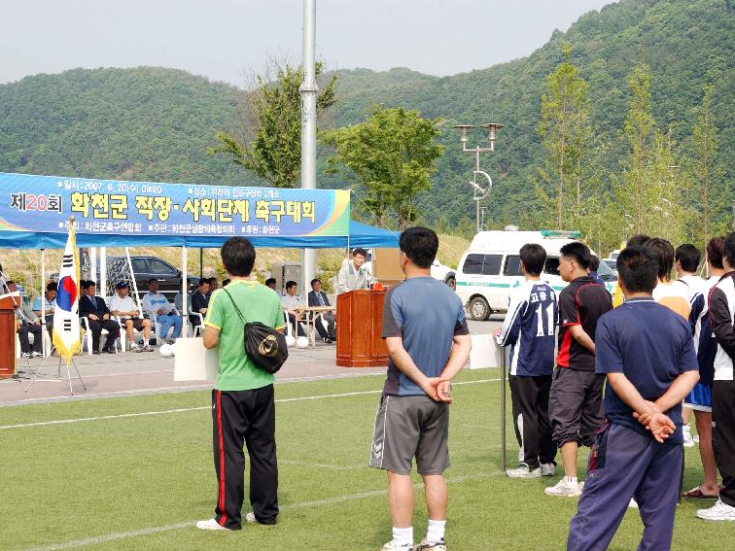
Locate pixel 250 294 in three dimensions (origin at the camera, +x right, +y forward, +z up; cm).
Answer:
(-76, 741, -13)

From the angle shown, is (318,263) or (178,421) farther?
(318,263)

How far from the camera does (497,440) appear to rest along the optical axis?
11.2 metres

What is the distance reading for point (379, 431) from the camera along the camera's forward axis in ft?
21.1

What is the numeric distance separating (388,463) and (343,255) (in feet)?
135

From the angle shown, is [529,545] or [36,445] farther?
[36,445]

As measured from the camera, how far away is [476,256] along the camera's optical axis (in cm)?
3284

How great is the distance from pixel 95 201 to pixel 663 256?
1296cm

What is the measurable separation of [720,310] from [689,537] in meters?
1.50

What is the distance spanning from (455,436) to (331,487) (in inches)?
113

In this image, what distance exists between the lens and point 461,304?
678 centimetres

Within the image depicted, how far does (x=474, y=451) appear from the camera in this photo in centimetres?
1056

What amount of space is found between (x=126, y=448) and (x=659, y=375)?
6.46 meters

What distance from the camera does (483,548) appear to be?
6.91m

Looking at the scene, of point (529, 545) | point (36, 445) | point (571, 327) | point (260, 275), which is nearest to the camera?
point (529, 545)

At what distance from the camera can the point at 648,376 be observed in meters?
5.49

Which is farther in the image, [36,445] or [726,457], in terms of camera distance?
[36,445]

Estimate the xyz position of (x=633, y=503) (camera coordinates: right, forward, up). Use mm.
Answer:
(1929, 8329, -1658)

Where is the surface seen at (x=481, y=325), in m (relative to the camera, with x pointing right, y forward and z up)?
(3.04, 30.46, -1.32)

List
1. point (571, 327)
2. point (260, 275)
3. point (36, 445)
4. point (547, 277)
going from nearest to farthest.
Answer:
point (571, 327)
point (36, 445)
point (547, 277)
point (260, 275)

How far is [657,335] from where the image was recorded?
5.48m

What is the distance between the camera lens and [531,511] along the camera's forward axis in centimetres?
796

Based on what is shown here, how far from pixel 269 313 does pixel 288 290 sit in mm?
17569
